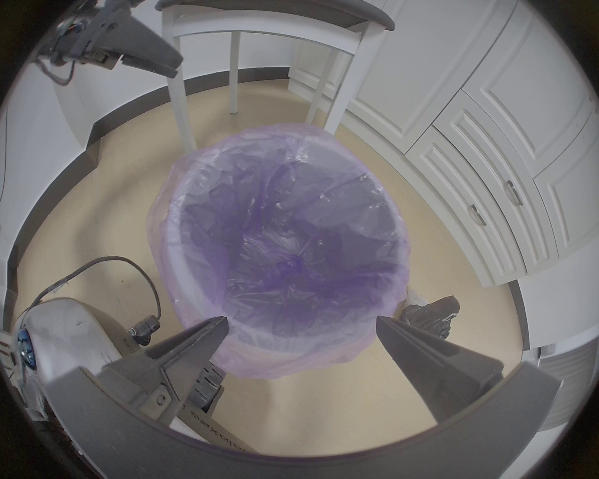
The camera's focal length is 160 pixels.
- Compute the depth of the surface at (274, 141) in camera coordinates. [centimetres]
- 16.9 centimetres from the camera.
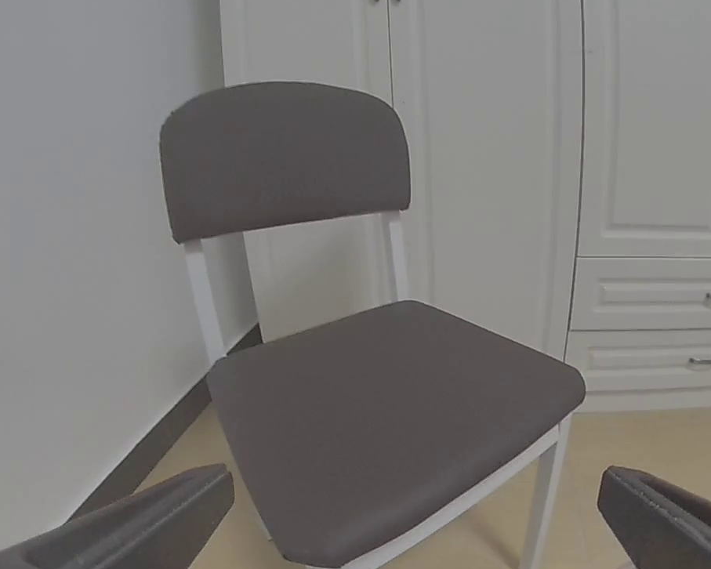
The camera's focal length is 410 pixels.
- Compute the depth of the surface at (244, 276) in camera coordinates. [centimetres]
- 138.3 centimetres from the camera.
